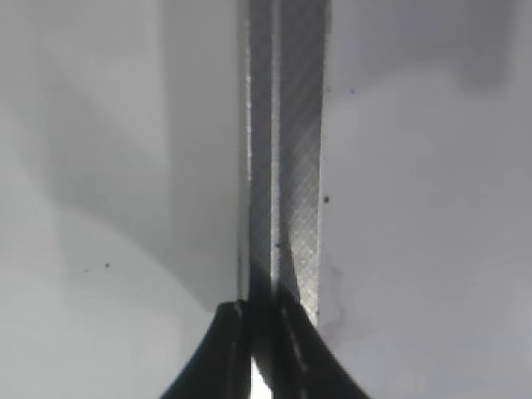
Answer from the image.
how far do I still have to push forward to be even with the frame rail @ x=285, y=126 0.014 metres
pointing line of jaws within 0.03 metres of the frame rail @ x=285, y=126 nope
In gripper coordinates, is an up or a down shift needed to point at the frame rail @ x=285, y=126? up
